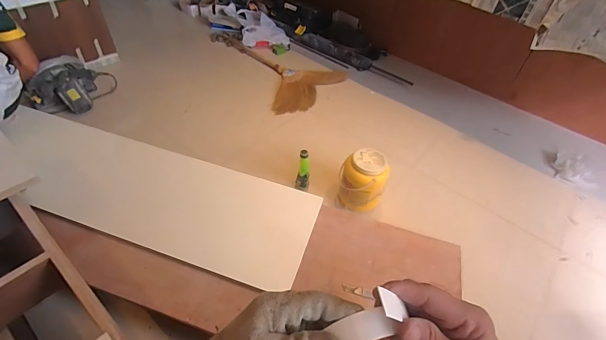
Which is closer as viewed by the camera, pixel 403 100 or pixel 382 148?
pixel 382 148

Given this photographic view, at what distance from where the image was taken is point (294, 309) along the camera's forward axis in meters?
0.254

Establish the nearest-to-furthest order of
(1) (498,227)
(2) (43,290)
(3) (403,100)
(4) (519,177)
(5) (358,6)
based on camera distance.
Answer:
(2) (43,290) < (1) (498,227) < (4) (519,177) < (3) (403,100) < (5) (358,6)

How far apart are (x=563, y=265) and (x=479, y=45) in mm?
1264

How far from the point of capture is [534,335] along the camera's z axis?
1.024 m

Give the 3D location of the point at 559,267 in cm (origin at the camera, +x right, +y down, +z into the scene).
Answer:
(89.0, 33.8, 111.8)

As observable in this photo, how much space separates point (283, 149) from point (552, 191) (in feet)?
3.834

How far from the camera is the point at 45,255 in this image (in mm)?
702

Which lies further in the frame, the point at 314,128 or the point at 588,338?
the point at 314,128

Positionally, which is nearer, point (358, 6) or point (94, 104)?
point (94, 104)

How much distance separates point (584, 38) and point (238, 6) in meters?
1.913

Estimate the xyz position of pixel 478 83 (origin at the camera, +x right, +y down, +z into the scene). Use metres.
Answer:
(1.080, -0.531, 1.979)

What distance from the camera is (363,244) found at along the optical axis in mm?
980

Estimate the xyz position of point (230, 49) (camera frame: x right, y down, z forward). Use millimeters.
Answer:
(-453, -754, 2010)

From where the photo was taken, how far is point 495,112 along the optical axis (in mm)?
1677

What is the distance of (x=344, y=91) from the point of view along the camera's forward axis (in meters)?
1.788

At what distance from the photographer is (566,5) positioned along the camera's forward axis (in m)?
1.074

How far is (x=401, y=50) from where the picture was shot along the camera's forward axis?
212.1 cm

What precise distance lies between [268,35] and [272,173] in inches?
41.61

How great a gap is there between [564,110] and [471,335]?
6.690ft

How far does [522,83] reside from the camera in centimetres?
178.3

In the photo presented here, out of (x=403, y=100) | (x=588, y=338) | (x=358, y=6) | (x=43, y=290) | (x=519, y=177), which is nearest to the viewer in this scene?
(x=43, y=290)

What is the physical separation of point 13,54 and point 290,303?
4.480ft
